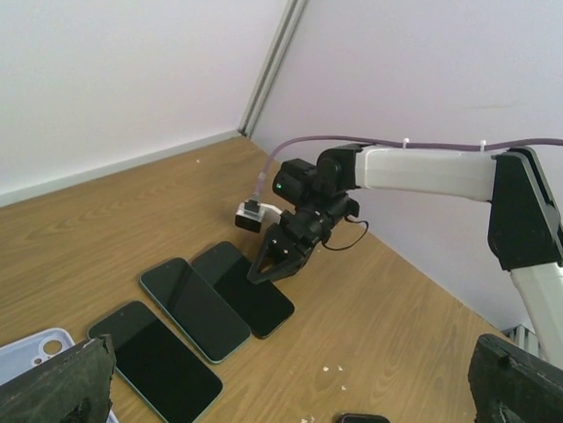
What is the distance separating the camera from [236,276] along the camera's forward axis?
53.5 cm

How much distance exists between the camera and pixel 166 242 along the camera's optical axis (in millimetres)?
540

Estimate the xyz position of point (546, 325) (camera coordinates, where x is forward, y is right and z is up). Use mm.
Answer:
(408, 292, -125)

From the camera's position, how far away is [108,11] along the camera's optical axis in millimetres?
464

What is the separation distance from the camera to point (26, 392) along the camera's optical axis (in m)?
0.065

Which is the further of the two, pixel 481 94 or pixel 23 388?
pixel 481 94

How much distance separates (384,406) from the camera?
1.573ft

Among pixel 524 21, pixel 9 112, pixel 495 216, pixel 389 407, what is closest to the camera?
pixel 495 216

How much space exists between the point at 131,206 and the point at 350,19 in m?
0.525

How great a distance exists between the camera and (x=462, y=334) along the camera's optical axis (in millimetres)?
657

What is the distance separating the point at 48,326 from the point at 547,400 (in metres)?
0.443

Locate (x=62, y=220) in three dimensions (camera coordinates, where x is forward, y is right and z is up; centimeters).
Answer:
(49.7, -28.5, -1.1)

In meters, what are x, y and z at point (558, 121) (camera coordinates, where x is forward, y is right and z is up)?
(0.611, 0.449, 0.147)

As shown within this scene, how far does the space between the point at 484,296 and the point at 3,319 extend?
79.9cm

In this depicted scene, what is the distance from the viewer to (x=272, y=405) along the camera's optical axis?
0.421 metres

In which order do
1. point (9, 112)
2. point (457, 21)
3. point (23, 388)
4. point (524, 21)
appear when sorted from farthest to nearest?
point (457, 21) > point (524, 21) > point (9, 112) > point (23, 388)

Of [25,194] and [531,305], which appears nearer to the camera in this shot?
[531,305]

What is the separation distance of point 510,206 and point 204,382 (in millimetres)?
378

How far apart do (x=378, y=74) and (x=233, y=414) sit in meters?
0.630

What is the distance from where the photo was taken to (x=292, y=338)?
502 millimetres

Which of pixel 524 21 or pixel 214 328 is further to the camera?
pixel 524 21

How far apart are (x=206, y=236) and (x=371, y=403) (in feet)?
1.069

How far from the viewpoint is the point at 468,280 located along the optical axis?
0.773 m
